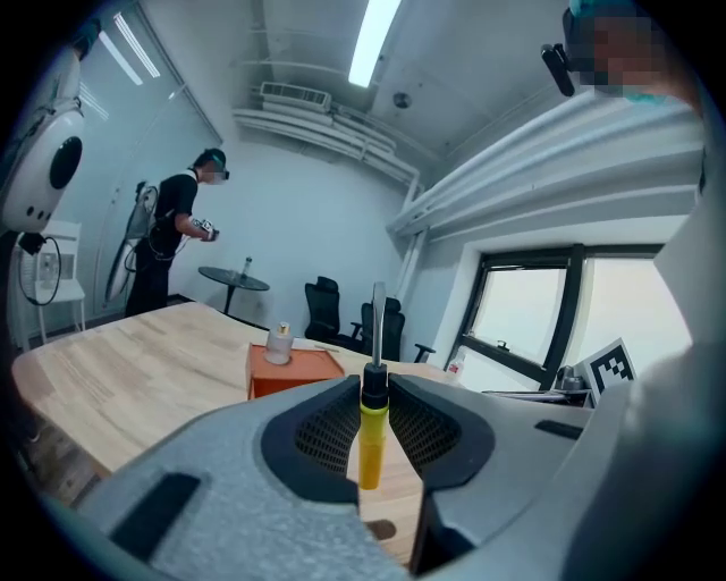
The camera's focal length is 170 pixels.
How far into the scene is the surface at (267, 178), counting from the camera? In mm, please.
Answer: 1895 mm
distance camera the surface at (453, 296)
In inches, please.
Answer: 59.7 in
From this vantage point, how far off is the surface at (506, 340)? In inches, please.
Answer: 45.5 in
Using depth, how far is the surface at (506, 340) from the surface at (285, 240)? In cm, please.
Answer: 262.1 cm
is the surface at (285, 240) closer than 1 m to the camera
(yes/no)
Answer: No
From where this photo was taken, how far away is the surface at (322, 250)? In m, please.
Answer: 2.205 m
